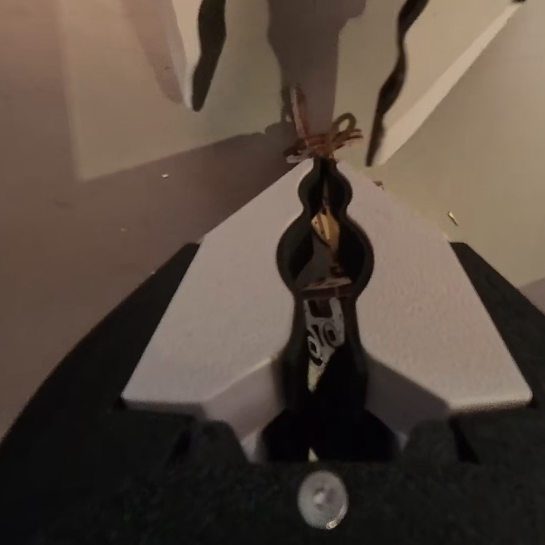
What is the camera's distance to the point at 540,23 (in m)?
0.16

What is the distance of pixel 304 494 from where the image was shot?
56 millimetres

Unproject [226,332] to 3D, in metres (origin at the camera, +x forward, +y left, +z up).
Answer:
(0.079, 0.007, -0.010)

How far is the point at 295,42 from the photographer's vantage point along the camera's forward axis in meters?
0.15

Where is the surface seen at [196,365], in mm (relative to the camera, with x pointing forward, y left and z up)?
(75, 11, -14)

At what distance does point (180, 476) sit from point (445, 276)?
0.06 metres

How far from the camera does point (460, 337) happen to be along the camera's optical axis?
7.2 cm

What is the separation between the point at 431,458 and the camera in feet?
0.19

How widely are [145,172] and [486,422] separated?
0.456 feet

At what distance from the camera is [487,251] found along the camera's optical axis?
7.40 inches

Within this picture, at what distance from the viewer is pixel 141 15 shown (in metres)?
0.15

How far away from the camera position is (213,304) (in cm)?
8.5

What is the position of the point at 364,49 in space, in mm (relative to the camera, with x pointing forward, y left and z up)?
(158, -38, 92)

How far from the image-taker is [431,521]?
0.166ft
